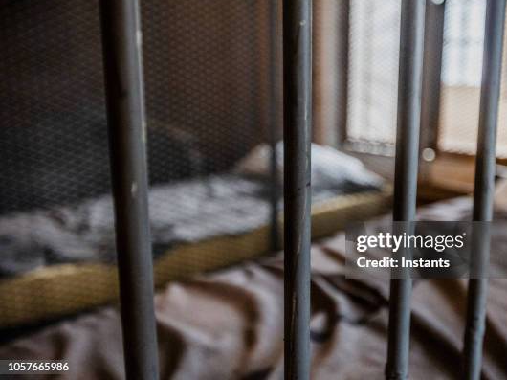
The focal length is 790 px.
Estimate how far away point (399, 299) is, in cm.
139.2
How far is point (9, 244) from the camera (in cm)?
247.8
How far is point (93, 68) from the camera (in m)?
3.013
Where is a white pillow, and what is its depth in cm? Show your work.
Pixel: (320, 168)
Opposite edges: (242, 159), (382, 178)
Span in pixels = √((382 - 242)² + (178 - 159)²) = 141 px
True span ≈ 56.0 cm
Distance from the camera = focal length · true span / span in pixels = 790 · 56.0 / 141 = 313.8 cm
